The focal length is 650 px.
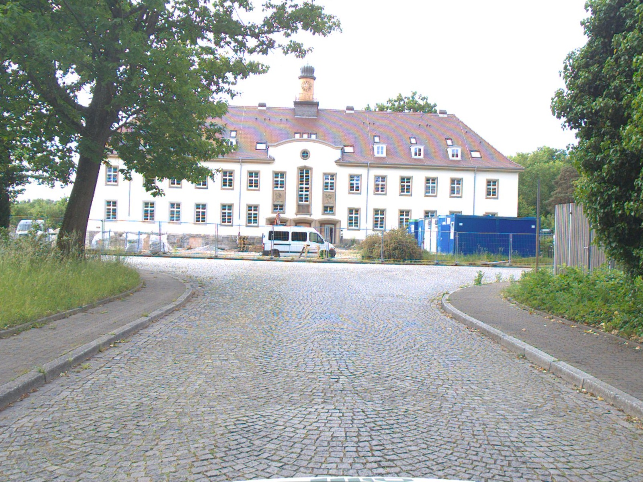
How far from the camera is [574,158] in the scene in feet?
35.5

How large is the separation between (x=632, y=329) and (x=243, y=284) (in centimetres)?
1256

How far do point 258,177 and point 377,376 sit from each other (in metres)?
68.9

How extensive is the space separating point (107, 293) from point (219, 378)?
7763mm

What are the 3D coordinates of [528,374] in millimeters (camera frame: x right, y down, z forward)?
(2516, 1548, 7866)

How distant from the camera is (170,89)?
17.9 m

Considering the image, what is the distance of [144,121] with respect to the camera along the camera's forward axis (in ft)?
64.4

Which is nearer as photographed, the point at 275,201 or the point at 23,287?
the point at 23,287

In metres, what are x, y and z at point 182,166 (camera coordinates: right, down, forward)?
(-4.13, -2.10, 19.30)

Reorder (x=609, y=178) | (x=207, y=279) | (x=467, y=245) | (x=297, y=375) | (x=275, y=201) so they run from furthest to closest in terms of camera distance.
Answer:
(x=275, y=201)
(x=467, y=245)
(x=207, y=279)
(x=609, y=178)
(x=297, y=375)

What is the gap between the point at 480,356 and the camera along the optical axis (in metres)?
8.85

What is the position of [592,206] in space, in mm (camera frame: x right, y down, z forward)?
(4617, -558, 11024)

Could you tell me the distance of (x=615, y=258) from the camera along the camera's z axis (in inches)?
444

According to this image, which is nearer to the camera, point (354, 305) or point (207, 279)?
point (354, 305)

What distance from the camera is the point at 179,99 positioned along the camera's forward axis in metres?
18.2

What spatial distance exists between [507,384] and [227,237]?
69.0m

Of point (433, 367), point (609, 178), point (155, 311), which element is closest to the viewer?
point (433, 367)

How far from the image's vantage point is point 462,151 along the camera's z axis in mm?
77544

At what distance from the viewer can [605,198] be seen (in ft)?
34.6

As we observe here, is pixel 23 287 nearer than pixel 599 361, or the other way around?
pixel 599 361

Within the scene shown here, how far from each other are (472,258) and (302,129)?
134 feet

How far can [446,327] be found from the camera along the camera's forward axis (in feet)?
39.0

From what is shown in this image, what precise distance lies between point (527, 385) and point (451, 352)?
1.90m
